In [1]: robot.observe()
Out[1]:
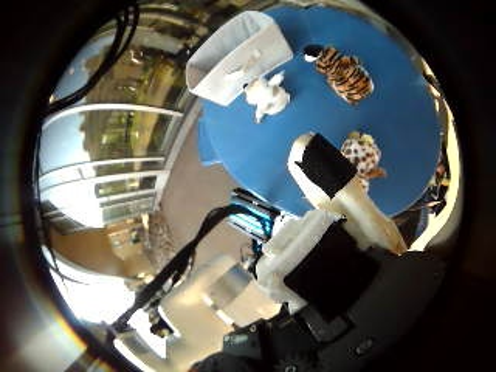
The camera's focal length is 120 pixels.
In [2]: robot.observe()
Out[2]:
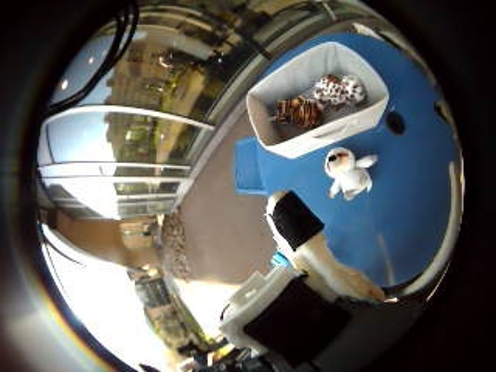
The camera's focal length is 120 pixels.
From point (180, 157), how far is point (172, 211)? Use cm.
About 295.1 centimetres.
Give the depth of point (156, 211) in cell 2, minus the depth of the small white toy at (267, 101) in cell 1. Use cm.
327.9 centimetres.
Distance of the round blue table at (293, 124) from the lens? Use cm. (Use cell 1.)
About 30.1 centimetres.
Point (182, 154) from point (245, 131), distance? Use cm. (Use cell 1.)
About 221.6 centimetres.
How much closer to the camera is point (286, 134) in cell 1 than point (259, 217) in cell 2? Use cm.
111.8 centimetres.
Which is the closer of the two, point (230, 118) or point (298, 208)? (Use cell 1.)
Point (298, 208).
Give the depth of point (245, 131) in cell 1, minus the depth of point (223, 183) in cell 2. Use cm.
-153.6 centimetres.
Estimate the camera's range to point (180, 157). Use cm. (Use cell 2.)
About 213.5 centimetres.
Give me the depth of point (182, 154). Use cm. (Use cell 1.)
About 214.6 centimetres.
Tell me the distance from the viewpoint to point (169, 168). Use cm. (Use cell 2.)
About 225.6 centimetres.
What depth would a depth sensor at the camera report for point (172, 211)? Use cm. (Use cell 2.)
About 404.9 centimetres.
